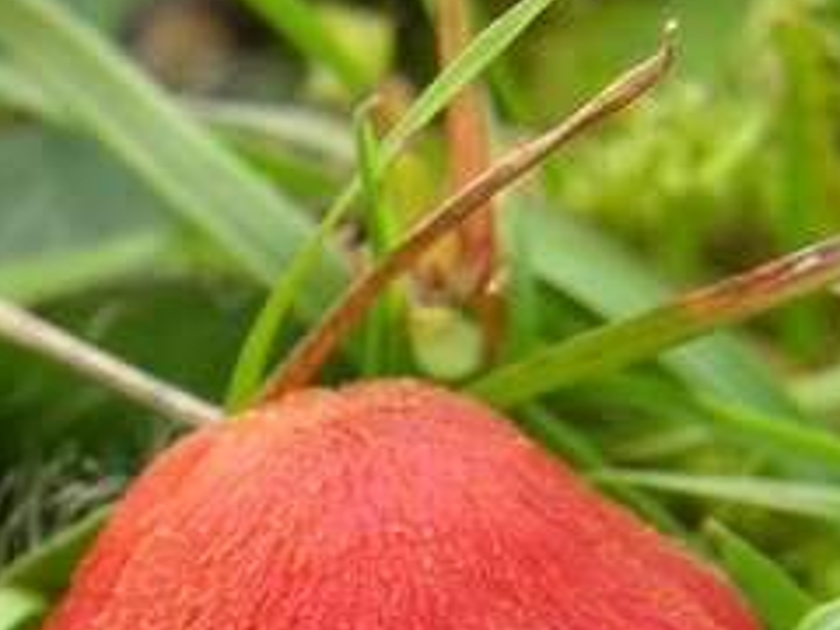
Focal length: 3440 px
In this image, the depth of the brown twig at (456, 215) is roughly 13.9 cm.
In this image, the depth of pixel (173, 502) is roughly 13.6 cm.
In this image, the depth of pixel (274, 589) is roughly 13.1 cm.
In this image, the depth of pixel (449, 593) is roughly 13.0 cm.
In this image, the depth of pixel (8, 418) is roughly 16.8 cm.
The estimated distance from pixel (449, 593) to the brown twig at (456, 215) is 1.8 cm.
Measured point to point, pixel (274, 589) and pixel (173, 502) are 0.8 cm apart.
